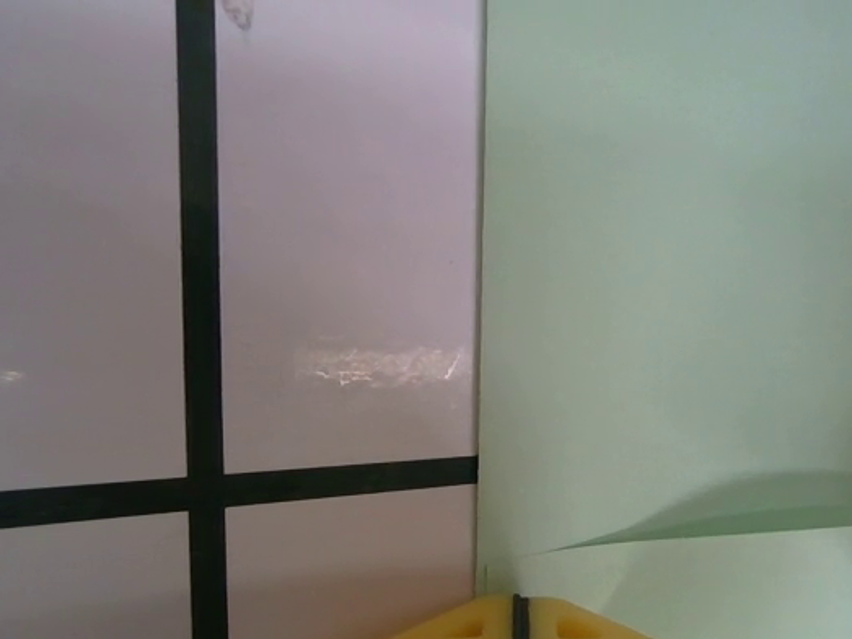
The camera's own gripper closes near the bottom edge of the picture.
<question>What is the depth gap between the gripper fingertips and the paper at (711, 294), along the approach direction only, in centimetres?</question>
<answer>3.7cm ahead.</answer>
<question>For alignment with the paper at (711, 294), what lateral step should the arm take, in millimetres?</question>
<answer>32mm right to line up with the paper at (711, 294).</answer>
